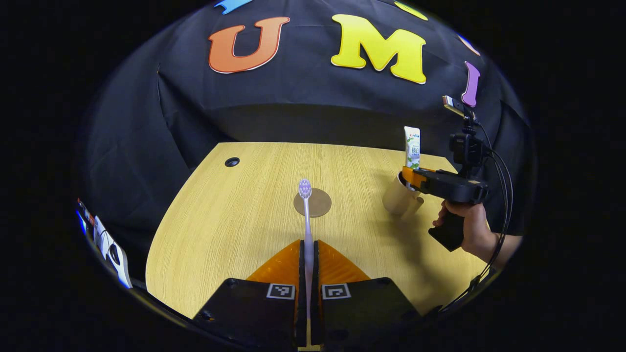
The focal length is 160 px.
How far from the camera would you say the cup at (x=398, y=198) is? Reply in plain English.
That's 299mm.

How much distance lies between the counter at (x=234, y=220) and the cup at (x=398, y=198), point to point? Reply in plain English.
It comes to 363mm.

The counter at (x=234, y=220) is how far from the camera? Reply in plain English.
Roughly 298mm.

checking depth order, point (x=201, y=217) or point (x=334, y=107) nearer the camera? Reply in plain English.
Point (x=201, y=217).

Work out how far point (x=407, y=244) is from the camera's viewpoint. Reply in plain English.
I'd say 266mm.

